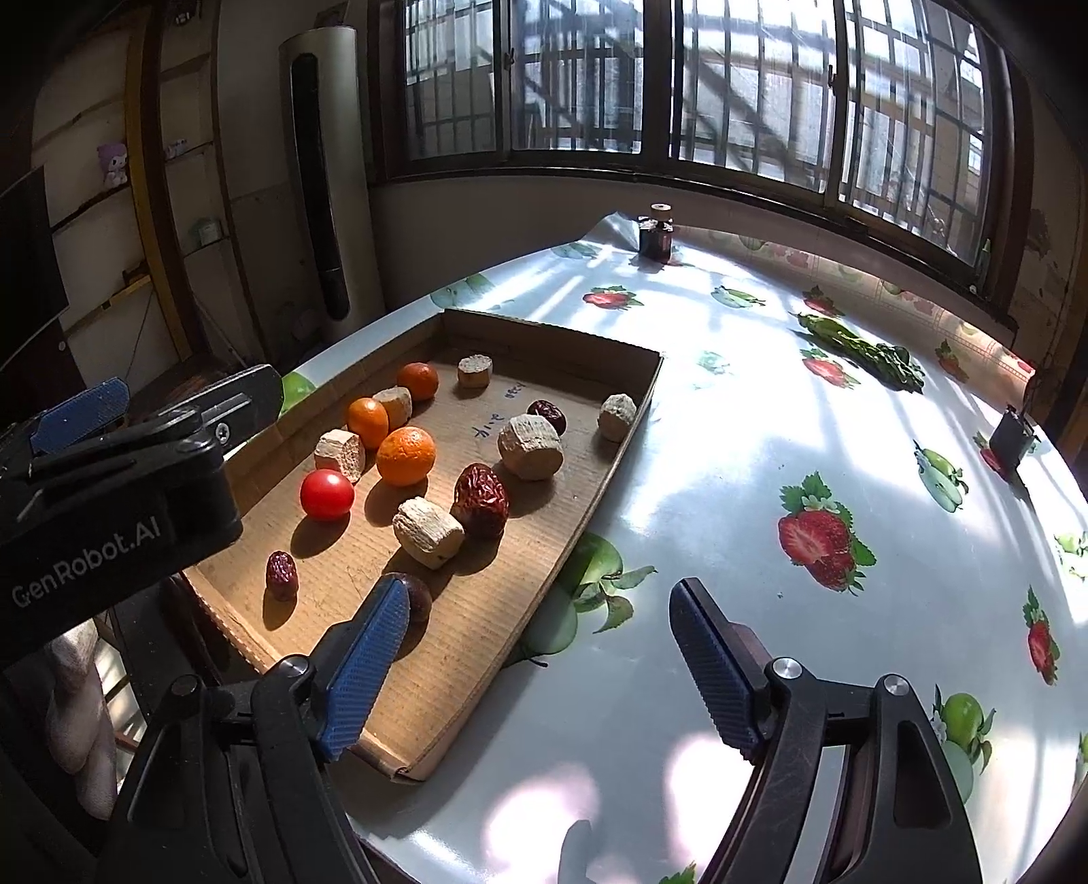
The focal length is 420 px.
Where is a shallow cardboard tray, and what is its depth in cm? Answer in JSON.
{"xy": [493, 587], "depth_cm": 19.2}
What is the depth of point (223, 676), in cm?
13.8
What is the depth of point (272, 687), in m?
0.062
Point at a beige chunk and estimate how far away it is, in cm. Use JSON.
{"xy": [530, 446], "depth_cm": 22.3}
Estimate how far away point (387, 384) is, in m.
0.320
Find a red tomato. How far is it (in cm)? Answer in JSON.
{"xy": [326, 495], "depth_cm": 20.5}
